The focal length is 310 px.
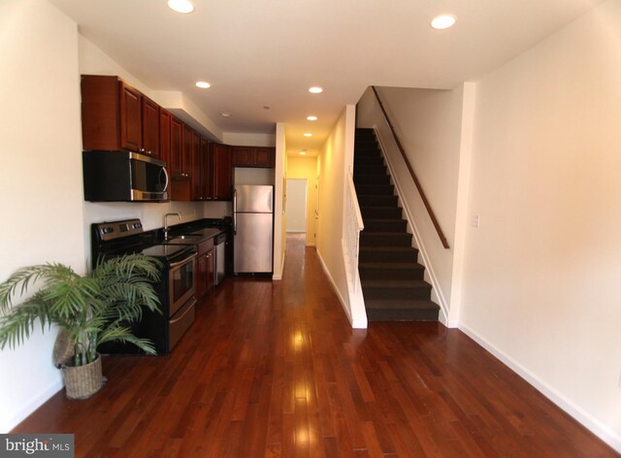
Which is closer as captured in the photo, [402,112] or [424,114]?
[424,114]

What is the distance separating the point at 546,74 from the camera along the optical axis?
232 cm

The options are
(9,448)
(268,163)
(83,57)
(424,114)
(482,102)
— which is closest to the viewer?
(9,448)

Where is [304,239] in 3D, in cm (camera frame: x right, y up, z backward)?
(-22, -36, -1088)

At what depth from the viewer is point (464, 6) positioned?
75.2 inches

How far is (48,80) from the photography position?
2010mm

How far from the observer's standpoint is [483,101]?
3.04 m

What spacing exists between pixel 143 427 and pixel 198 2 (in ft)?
8.53

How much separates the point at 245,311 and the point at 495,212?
290 cm

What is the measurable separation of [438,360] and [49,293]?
2880 millimetres

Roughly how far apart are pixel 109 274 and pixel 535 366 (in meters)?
3.21

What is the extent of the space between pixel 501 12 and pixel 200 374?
129 inches

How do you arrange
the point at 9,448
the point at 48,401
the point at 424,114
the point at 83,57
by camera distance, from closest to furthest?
the point at 9,448
the point at 48,401
the point at 83,57
the point at 424,114

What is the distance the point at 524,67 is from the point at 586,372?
7.48 ft

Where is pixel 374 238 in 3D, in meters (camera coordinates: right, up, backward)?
(0.89, -0.13, -4.39)

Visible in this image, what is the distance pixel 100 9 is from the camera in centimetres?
205

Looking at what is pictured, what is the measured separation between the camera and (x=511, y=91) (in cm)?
268

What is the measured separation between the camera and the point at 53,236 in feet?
6.82

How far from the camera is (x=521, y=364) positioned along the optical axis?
2.50m

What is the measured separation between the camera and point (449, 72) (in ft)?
9.56

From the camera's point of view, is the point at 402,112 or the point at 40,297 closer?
the point at 40,297

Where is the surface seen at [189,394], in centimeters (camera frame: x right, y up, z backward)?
(-84, -115, -217)

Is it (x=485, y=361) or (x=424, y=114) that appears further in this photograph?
(x=424, y=114)
